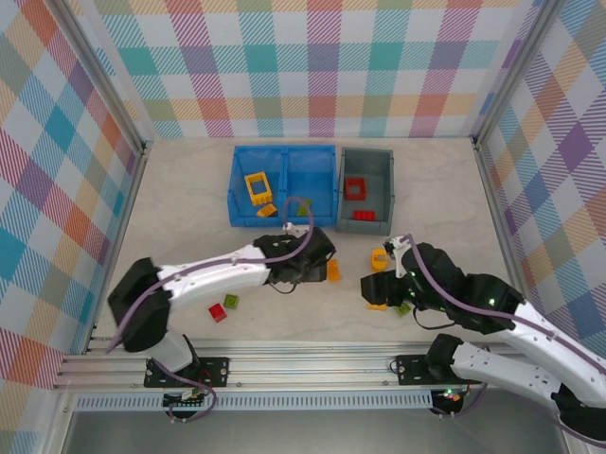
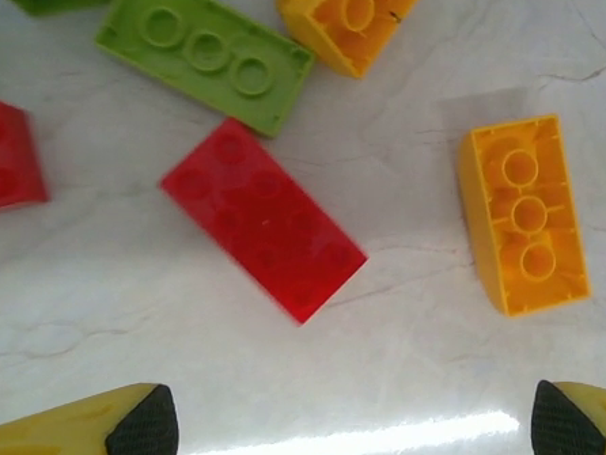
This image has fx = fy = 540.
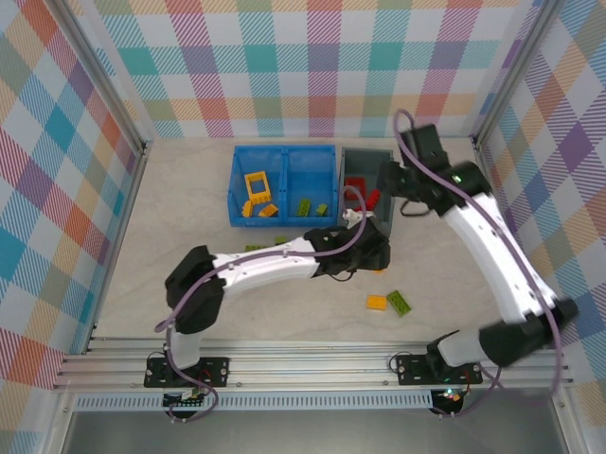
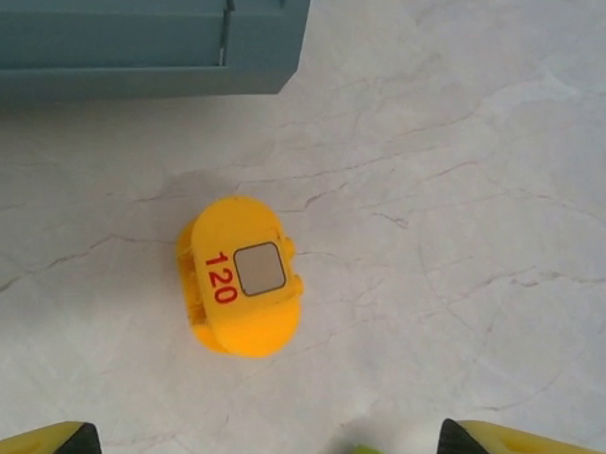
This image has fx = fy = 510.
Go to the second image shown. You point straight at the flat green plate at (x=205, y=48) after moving 0.047 m to the left and 0.044 m up.
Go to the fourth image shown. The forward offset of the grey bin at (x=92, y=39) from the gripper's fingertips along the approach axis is 0.111 m.
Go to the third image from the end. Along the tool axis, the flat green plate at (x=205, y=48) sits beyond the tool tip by 0.111 m.
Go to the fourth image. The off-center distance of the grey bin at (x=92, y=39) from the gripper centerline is 0.057 m to the left.
